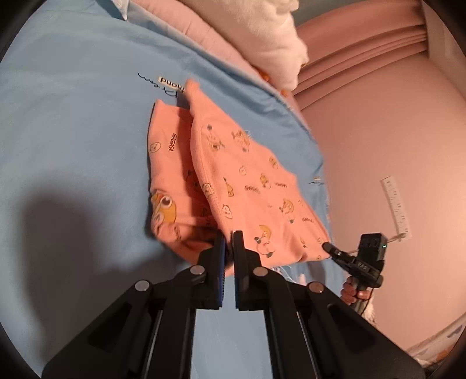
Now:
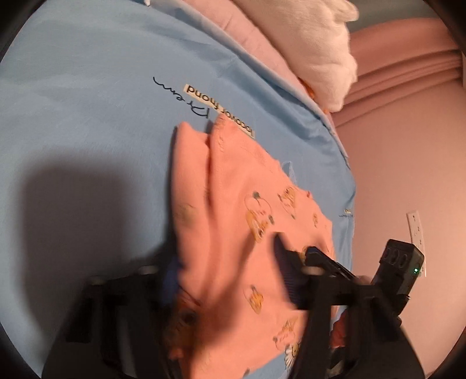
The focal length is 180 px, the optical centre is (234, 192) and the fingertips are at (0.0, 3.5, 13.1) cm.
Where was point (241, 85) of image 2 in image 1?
[201, 75]
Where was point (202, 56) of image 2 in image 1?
[170, 56]
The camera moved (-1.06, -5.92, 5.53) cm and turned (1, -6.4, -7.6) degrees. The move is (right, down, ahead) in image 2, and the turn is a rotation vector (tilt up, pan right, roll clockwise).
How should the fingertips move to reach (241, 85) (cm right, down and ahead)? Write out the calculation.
In image 1: (201, 75)
Lens distortion: too large to triangulate
Depth by eye ≈ 21.5 cm
Right of the camera ≈ 0.9 cm
Down from the camera ≈ -14.7 cm
From the fingertips = (right, down, depth) - fingertips = (0.9, -14.7, 21.5) - (0.0, 3.5, 13.1) = (0.9, -18.2, 8.4) cm
If I closed now, would that point be between the fingertips? no
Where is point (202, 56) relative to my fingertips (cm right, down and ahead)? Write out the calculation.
In image 1: (170, 56)
Lens distortion: too large to triangulate
Depth by eye ≈ 16.8 cm
Right of the camera ≈ -3.9 cm
Down from the camera ≈ -16.3 cm
From the fingertips = (right, down, depth) - fingertips = (-3.9, -16.3, 16.8) - (0.0, 3.5, 13.1) = (-3.9, -19.8, 3.7) cm
If I closed now, would that point be between the fingertips? no
